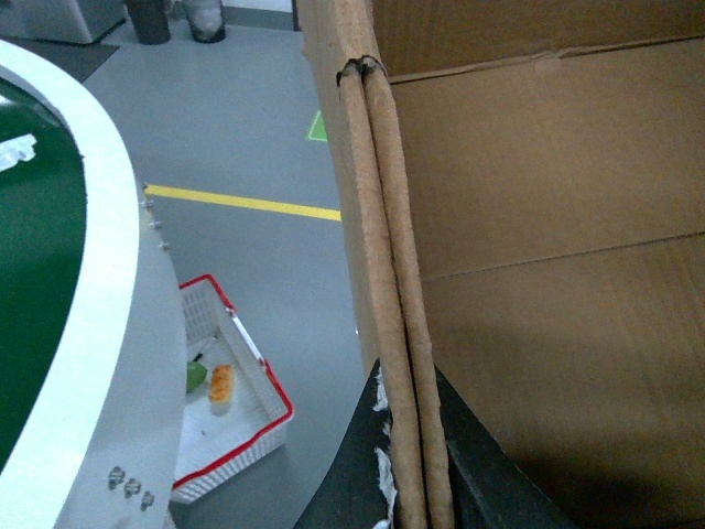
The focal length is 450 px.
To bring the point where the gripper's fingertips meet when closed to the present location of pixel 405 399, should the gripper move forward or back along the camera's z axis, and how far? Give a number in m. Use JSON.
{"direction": "back", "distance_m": 0.028}

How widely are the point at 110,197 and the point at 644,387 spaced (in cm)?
59.4

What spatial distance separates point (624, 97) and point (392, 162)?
0.30 meters

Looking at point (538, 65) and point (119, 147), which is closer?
point (538, 65)

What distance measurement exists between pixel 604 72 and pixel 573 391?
22.0 cm

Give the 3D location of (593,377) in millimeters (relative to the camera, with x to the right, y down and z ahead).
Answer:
(126, 57, 242)

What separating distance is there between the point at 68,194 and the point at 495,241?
0.61 m

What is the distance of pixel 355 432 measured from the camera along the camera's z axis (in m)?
0.07

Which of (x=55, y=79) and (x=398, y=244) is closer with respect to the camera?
(x=398, y=244)

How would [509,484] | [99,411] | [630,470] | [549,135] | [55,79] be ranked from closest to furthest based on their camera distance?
1. [509,484]
2. [630,470]
3. [549,135]
4. [99,411]
5. [55,79]

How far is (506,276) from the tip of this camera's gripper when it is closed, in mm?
178

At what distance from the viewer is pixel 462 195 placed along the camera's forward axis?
0.909 feet

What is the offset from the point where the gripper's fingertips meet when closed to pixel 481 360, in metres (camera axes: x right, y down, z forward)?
(0.057, 0.025, 0.143)

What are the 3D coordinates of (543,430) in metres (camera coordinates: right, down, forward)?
(0.095, 0.083, 0.234)

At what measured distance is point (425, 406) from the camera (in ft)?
0.25

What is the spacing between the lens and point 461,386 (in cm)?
24.0

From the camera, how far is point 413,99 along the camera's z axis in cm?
29.8

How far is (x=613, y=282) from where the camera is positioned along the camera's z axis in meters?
0.26

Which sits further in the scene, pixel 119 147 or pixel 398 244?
pixel 119 147

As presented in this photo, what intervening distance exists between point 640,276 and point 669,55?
0.552ft

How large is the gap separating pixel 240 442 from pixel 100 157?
77.8 centimetres

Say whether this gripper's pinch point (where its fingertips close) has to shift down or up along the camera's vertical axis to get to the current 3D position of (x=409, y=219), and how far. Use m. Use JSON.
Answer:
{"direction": "up", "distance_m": 0.031}

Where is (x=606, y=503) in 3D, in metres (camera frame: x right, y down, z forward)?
(0.124, 0.117, 0.225)

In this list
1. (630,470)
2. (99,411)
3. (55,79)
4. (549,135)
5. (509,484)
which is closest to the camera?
(509,484)

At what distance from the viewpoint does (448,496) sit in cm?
7.0

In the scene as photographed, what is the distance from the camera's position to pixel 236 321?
1.09 m

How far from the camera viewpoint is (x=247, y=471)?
3.583 ft
